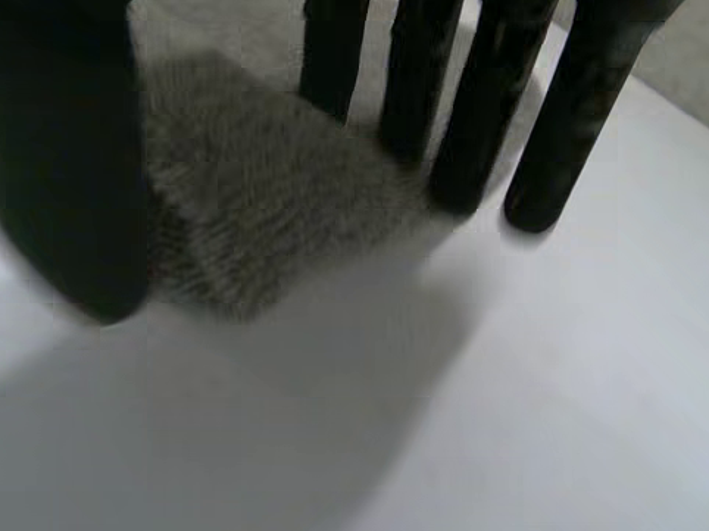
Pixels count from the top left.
I'd like the distance from the camera to the surface at (703,52). Measure in meters. Round it.

0.58 m

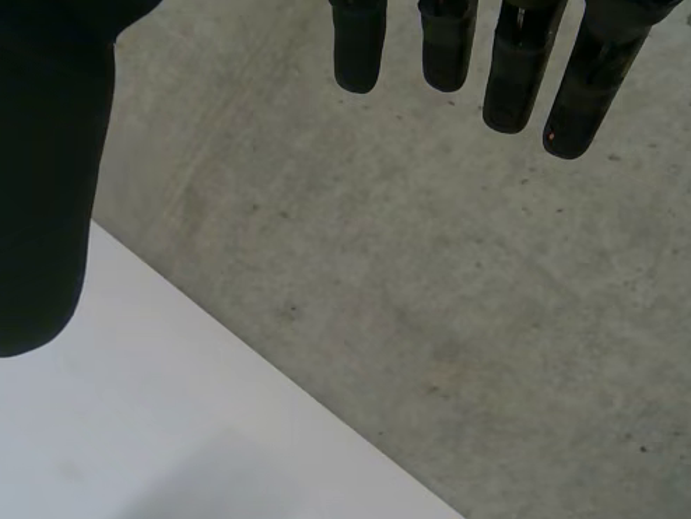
I'd like the distance from the camera to the surface at (630,112). Measure in meters. Round it.

0.60 m

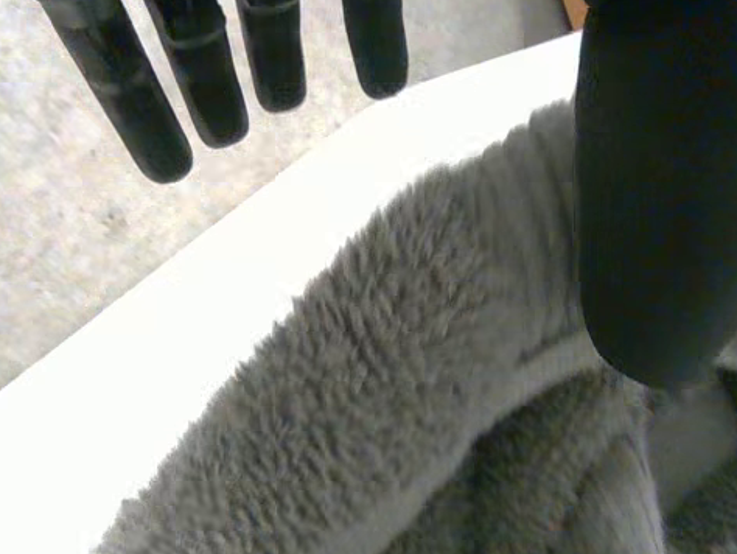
I'd like the distance from the camera to the surface at (223,156). Measure in meters. Round it.

0.74 m

